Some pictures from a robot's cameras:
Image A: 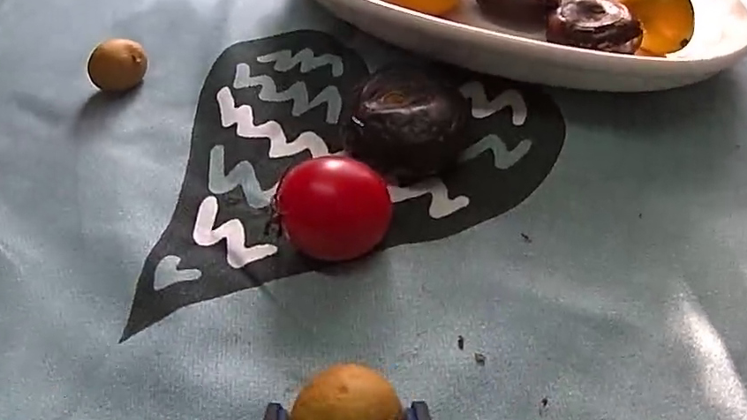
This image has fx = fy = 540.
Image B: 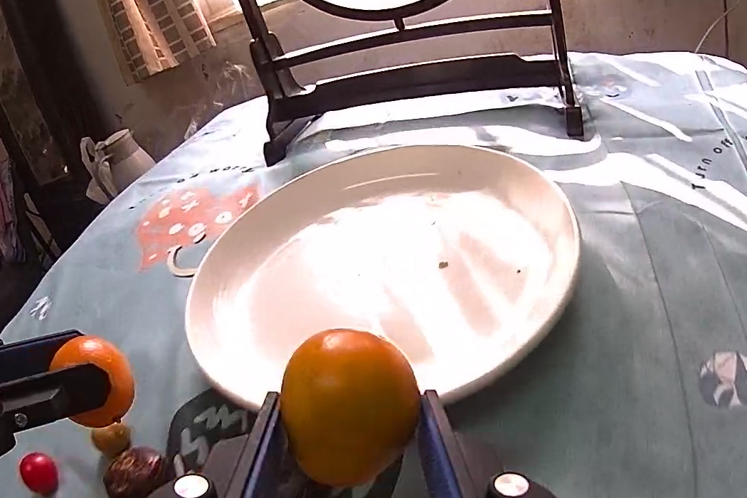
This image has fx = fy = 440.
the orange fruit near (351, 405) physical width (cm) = 3.6
